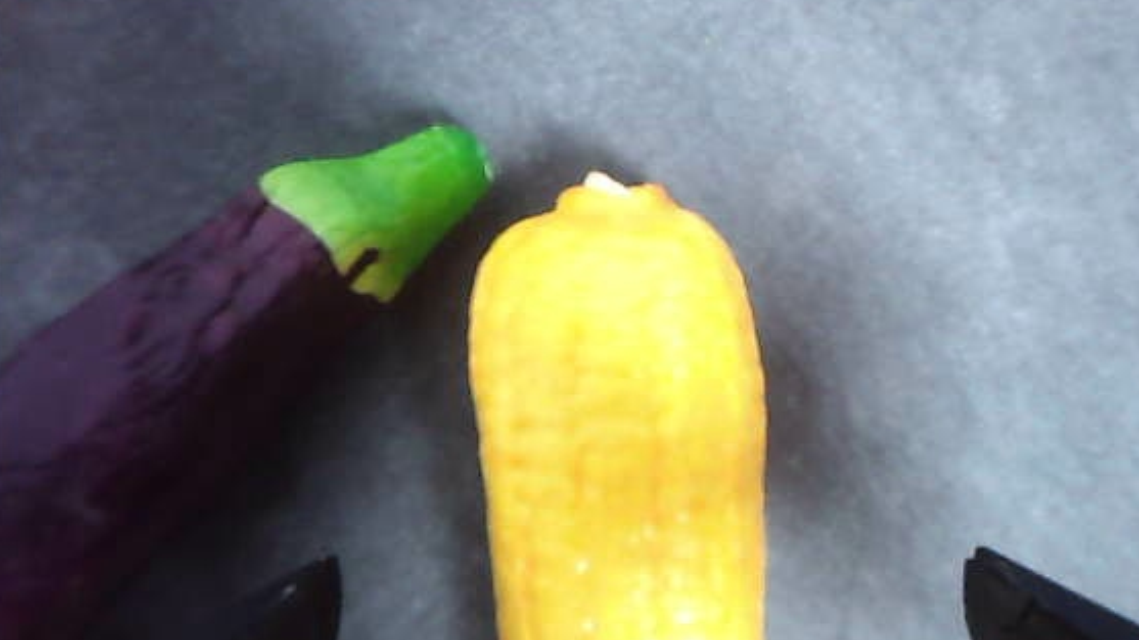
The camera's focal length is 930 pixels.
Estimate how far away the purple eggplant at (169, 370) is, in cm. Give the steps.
Actual span ≈ 3.2 cm
Endpoints: (87, 296), (254, 447)
Apparent span = √((254 - 87)² + (447 - 296)²) = 225 px
Depth = focal length × actual span / apparent span = 930 × 3.2 / 225 = 13.2 cm
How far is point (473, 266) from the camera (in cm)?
16.2
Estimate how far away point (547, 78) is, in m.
0.162
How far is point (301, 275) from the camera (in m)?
0.138
